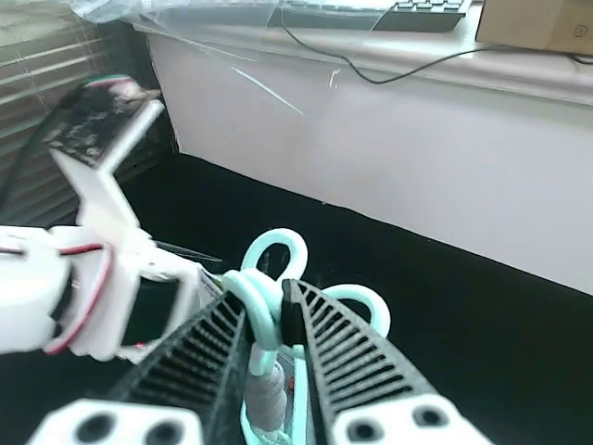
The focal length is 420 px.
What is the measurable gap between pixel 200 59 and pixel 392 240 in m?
0.399

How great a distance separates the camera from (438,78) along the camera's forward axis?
438 millimetres

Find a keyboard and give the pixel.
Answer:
(426, 14)

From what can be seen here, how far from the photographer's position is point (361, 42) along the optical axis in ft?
1.513

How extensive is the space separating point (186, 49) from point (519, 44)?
18.25 inches

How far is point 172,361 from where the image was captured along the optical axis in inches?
3.66

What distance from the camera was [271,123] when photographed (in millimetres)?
649

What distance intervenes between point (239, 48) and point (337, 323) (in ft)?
1.754

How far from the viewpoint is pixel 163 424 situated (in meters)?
0.072

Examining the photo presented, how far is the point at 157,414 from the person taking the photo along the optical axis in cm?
7.3

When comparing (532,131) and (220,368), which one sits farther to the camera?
(532,131)

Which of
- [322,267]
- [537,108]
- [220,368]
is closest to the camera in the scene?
[220,368]

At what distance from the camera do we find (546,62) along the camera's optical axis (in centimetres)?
38.3

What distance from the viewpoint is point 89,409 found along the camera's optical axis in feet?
0.242

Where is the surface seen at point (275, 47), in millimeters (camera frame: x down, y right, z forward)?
(-222, -40, 532)

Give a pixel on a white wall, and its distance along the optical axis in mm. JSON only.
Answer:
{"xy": [446, 158], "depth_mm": 517}

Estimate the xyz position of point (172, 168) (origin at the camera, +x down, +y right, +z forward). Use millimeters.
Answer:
(-109, -269, 837)

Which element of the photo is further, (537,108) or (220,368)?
(537,108)

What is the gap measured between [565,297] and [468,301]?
0.392 ft

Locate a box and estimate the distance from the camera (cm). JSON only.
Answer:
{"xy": [537, 23], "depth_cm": 37.1}
